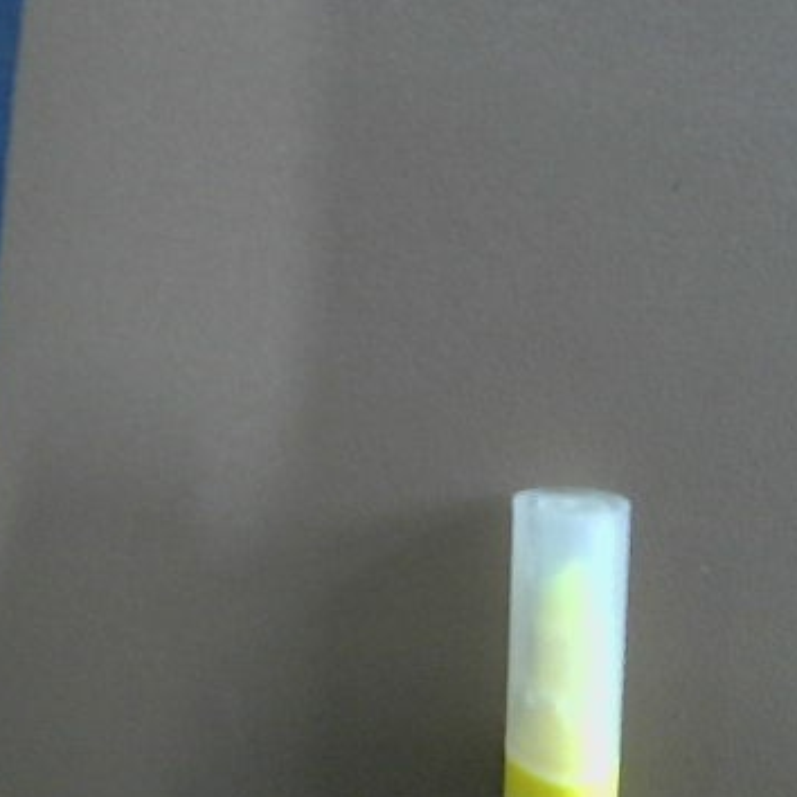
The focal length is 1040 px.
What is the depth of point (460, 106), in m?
0.144
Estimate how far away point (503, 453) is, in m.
0.148
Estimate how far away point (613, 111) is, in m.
0.144
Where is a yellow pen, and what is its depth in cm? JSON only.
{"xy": [570, 532], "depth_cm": 14.0}
